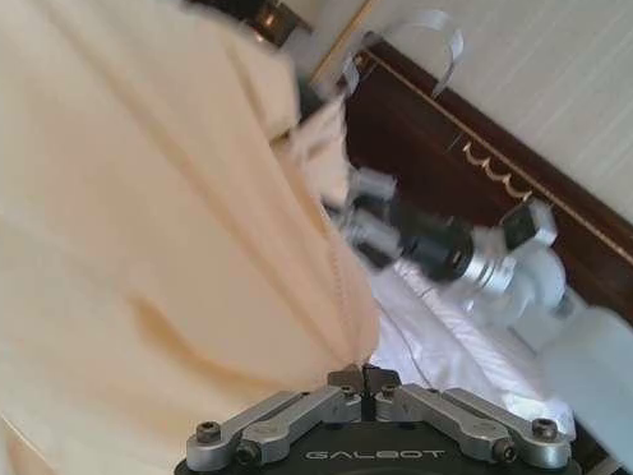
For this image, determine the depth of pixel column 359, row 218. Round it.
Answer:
17 inches
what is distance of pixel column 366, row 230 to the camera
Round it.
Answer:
17 inches
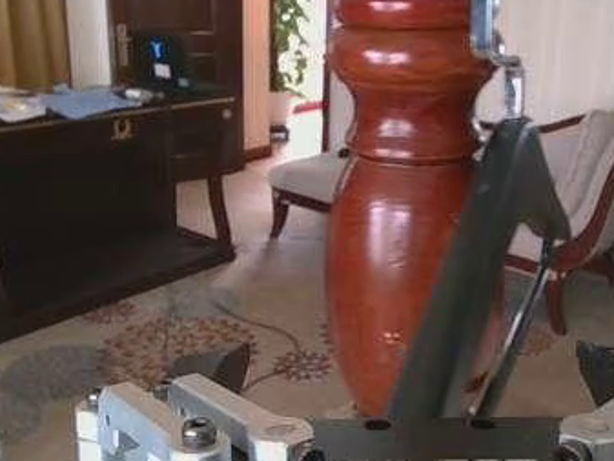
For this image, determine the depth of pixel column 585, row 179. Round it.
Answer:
103 inches
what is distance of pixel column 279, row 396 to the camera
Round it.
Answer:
95 inches
